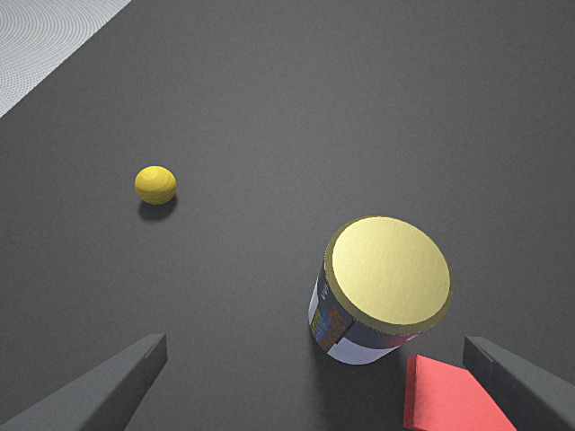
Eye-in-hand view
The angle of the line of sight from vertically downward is 34°.
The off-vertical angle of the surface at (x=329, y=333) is 0°.
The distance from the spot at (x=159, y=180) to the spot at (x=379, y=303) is 24 cm.
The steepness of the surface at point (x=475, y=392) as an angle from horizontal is 0°.
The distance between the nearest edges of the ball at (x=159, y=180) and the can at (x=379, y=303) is 17 cm.
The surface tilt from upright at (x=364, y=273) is 90°.
